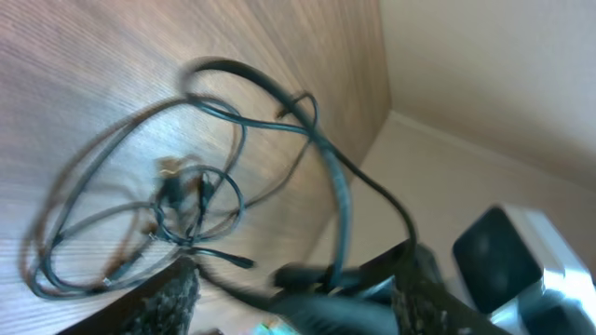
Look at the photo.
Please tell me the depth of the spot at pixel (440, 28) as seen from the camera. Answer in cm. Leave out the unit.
54.8
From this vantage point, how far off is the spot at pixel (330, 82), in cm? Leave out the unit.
54.8
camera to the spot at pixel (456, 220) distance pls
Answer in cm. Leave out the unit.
88.2
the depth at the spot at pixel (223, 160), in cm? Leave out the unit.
39.5
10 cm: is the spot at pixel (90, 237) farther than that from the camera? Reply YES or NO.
YES
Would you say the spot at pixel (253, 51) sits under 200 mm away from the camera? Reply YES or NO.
NO
